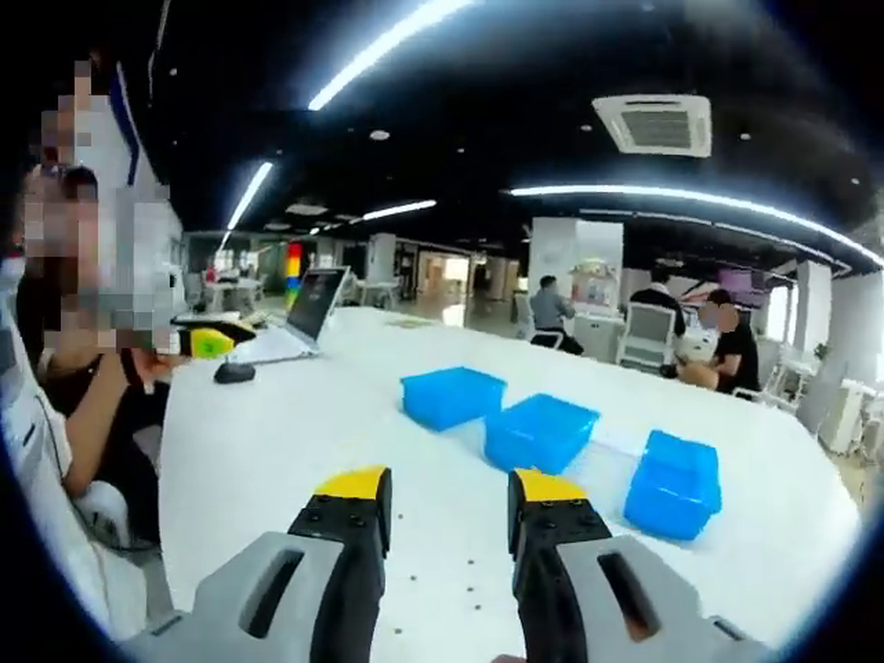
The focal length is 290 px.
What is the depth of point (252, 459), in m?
0.29
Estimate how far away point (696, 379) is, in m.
1.38
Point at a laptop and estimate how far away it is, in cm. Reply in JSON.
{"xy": [293, 339], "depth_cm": 83.4}
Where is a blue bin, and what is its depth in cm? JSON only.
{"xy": [446, 404], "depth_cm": 43.4}
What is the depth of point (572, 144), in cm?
237.5
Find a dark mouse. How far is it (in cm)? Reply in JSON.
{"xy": [228, 373], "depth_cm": 47.8}
